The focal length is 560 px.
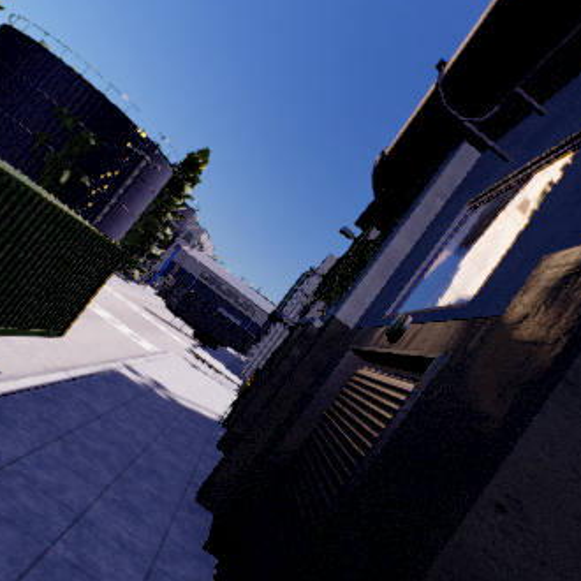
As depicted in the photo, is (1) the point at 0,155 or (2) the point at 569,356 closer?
(2) the point at 569,356

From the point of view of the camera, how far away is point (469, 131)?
9.26m

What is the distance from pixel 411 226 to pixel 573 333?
34.3 ft

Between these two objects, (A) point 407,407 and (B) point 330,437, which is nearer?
(A) point 407,407

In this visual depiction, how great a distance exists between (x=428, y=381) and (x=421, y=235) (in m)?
7.75

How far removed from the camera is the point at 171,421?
55.8 feet

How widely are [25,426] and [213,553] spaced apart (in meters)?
3.90

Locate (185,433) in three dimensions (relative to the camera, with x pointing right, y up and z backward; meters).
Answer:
(-3.08, -4.35, -16.76)

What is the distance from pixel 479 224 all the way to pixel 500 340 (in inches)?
238

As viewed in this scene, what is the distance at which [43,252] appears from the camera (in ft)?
30.7

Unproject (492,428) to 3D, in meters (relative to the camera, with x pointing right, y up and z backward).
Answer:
(0.90, -0.62, -2.40)

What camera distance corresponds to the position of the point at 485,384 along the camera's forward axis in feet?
9.14

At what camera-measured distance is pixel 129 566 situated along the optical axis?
7620 mm

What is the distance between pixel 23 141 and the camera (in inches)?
1876

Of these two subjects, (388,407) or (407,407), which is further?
(388,407)

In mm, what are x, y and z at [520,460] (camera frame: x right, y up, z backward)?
(957, -711, -2234)

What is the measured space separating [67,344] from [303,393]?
997 centimetres

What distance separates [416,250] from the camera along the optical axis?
11620 millimetres

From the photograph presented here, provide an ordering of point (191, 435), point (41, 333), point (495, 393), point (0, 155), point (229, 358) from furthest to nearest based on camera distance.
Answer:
point (229, 358) > point (0, 155) > point (191, 435) > point (41, 333) > point (495, 393)

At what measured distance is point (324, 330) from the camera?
483 inches

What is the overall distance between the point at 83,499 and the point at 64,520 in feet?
3.11

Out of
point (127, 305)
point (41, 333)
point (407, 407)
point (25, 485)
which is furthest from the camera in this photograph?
point (127, 305)

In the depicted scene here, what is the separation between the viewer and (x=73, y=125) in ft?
159
